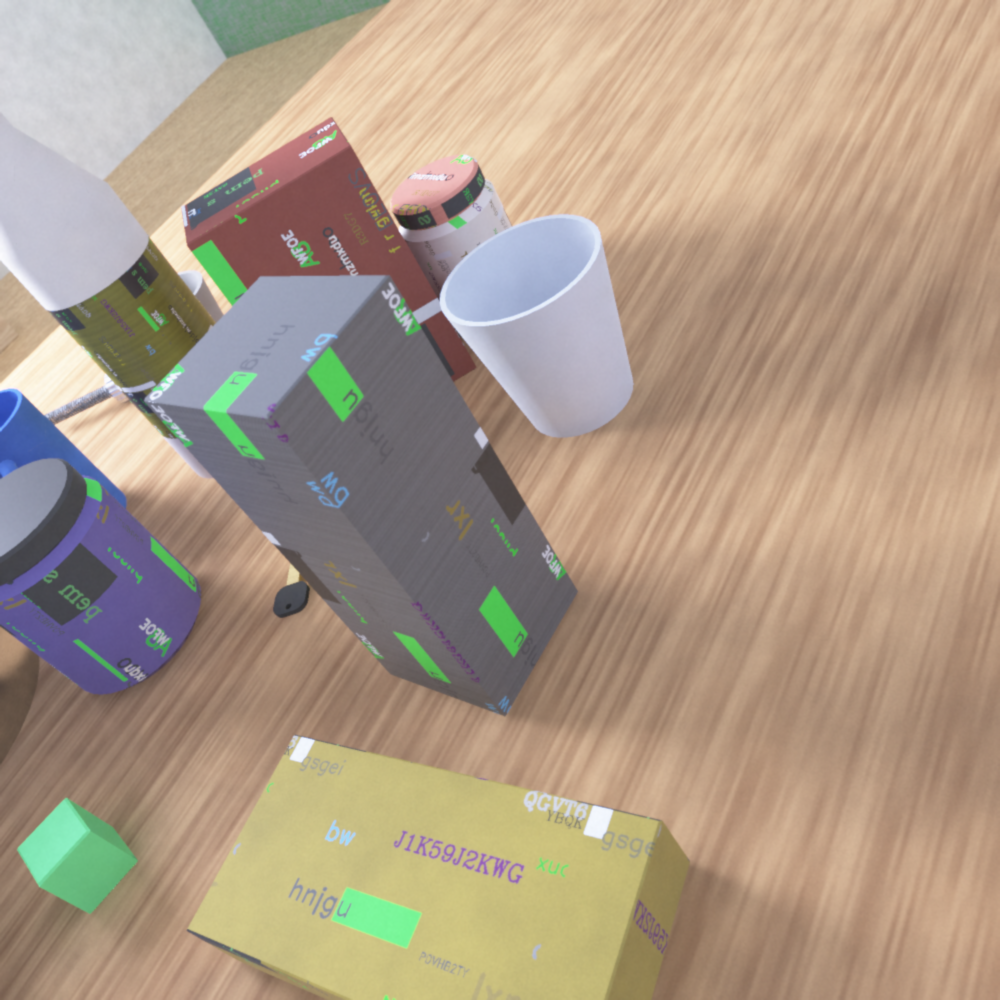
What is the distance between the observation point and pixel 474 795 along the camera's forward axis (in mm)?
353

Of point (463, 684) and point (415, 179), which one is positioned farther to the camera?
point (415, 179)

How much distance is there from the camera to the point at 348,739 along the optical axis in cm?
44.5

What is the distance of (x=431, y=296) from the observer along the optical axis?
0.57m

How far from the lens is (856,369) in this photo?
469mm

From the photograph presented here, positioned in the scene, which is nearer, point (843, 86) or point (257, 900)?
point (257, 900)

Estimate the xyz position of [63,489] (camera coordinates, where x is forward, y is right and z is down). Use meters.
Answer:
(0.484, -0.224, -0.005)

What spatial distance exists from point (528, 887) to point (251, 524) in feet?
1.13

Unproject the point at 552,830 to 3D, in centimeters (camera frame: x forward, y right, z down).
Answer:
(33.1, 1.8, 11.6)

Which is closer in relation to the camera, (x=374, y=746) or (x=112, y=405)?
(x=374, y=746)

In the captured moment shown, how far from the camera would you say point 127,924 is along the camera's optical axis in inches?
16.79

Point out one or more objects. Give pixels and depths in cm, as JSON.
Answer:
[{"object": "key", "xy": [291, 595], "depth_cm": 52.9}, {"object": "box", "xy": [441, 886], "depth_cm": 33.4}]

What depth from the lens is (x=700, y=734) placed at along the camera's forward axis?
14.65 inches

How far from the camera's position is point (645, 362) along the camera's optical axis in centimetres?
54.2

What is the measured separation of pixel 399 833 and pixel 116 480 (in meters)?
0.46

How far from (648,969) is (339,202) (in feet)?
1.33

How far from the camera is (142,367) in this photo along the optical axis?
58.4cm

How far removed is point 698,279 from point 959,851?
0.37 metres
